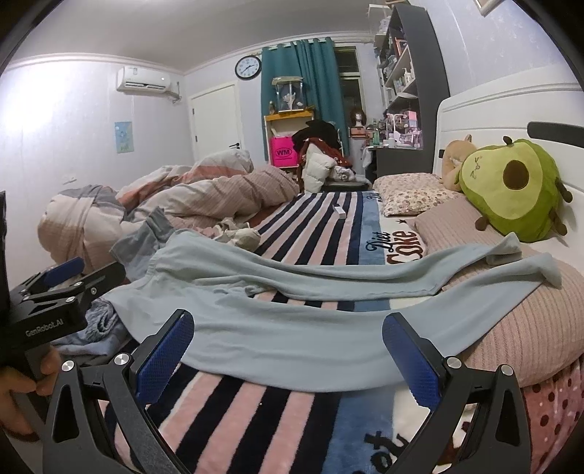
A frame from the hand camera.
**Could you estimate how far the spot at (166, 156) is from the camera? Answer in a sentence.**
The camera's distance to the spot at (166, 156) comes out to 2.70 m.

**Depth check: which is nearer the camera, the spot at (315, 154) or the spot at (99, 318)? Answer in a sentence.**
In the depth comparison of the spot at (315, 154) and the spot at (99, 318), the closer one is the spot at (99, 318).

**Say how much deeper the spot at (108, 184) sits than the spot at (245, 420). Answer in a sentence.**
Seen from the camera, the spot at (108, 184) lies further off than the spot at (245, 420) by about 1.65 m.

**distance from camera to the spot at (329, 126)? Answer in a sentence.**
The distance between the lens and the spot at (329, 126) is 1.94 m.

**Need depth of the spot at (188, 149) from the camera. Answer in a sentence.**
Looking through the camera, the spot at (188, 149) is about 3.15 m away.

